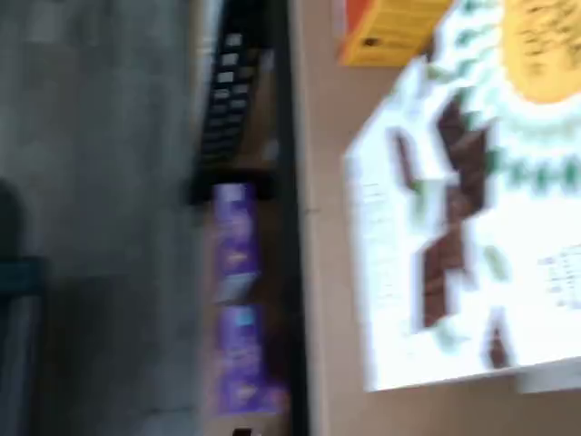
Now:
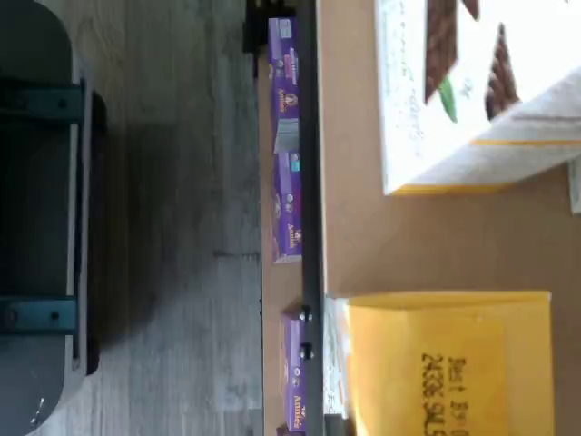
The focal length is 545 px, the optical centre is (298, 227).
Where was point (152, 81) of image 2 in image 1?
[92, 232]
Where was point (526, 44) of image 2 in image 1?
[521, 327]
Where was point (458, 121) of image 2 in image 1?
[457, 358]
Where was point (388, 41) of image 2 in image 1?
[371, 262]
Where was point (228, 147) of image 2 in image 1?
[167, 296]
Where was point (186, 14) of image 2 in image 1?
[130, 171]
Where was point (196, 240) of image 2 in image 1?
[131, 394]
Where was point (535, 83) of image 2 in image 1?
[531, 357]
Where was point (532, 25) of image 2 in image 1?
[525, 316]
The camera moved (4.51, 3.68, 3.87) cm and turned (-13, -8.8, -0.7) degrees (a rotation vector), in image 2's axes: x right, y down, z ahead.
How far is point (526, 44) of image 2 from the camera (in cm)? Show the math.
Same point in image 1: (521, 327)
Lens distortion: small
With the camera's turn undone = (521, 327) rotated by (13, 8.8, 0.7) degrees = (621, 208)
Parallax in y = 208 - 44 = 164 px
Pixels from centre = 208 - 227 = -19 px
Depth = (focal length · move down - pixels from centre · move ahead) / parallax = (545 · 3.68 - (-19) · 3.87) / 164 = (2005.6 - (-73.53)) / 164 = 2079.13 / 164 = 12.7 cm
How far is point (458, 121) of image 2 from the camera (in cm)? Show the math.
Same point in image 1: (457, 358)
Lens distortion: small
With the camera's turn undone = (457, 358) rotated by (13, 8.8, 0.7) degrees = (546, 238)
Parallax in y = 238 - 121 = 117 px
Pixels from centre = 238 - 227 = 11 px
Depth = (focal length · move down - pixels from centre · move ahead) / parallax = (545 · 3.68 - 11 · 3.87) / 117 = (2005.6 - 42.57) / 117 = 1963.03 / 117 = 16.8 cm
